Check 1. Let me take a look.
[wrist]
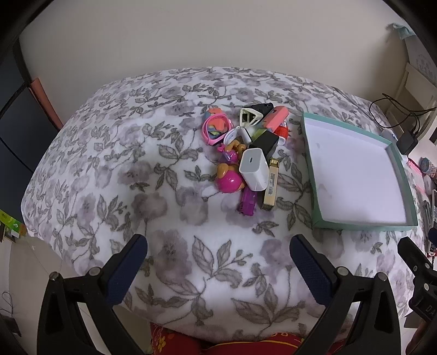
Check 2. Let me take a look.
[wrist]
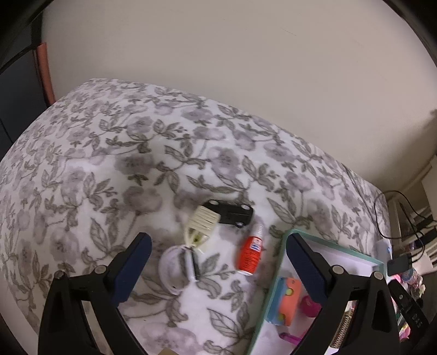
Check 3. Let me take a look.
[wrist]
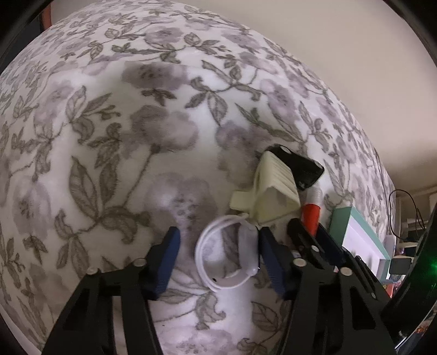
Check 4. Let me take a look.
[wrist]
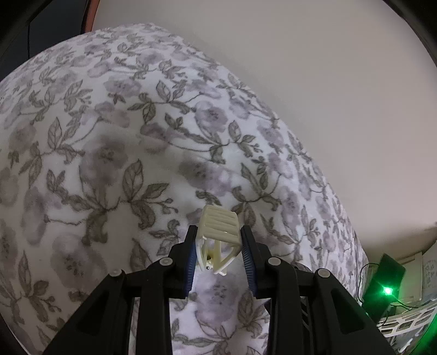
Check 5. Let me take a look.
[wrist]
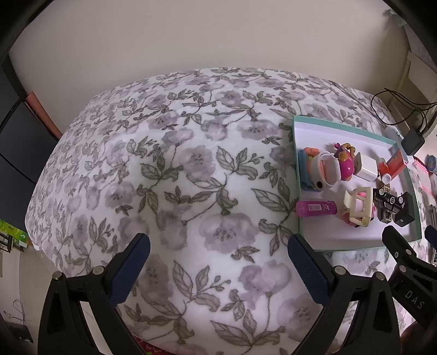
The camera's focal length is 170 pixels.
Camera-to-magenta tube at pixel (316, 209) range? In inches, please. 7.2 inches
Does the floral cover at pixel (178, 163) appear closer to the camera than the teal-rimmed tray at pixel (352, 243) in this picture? no
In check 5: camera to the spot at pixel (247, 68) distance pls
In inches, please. 17.0 inches
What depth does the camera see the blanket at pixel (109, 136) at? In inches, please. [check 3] 4.8 inches
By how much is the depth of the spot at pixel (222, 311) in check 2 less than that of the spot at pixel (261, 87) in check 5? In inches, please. 7.6 inches
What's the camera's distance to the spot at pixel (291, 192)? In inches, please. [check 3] 4.1 inches
